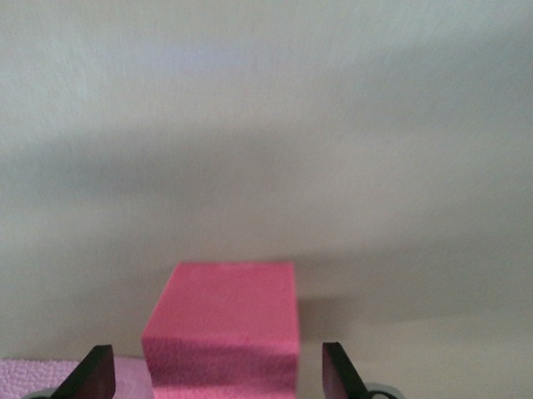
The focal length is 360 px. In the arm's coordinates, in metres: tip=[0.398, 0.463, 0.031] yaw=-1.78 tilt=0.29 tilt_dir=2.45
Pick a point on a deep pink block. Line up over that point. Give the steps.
Deep pink block: pixel (220, 335)
Where the gripper would land: (219, 349)
Gap right in the image ~ 0.006 m
Gap up in the image ~ 0.027 m
Image right, in the arm's axes = (cos(yaw), sin(yaw)) = (cos(-1.78), sin(-1.78)) = (-0.208, -0.978)
Image up, in the arm's axes = (-sin(yaw), cos(yaw)) = (0.978, -0.208)
Move = gap right * image right + gap up * image up = 0.006 * (-0.208, -0.978) + 0.027 * (0.978, -0.208) = (0.025, -0.011) m
Goal = tip + move = (0.398, 0.463) + (0.025, -0.011) = (0.423, 0.452) m
Distance to move = sqrt(0.025**2 + (-0.011)**2) = 0.027 m
Lined up before moving (within 0.02 m)? 0.027 >= 0.02, so no
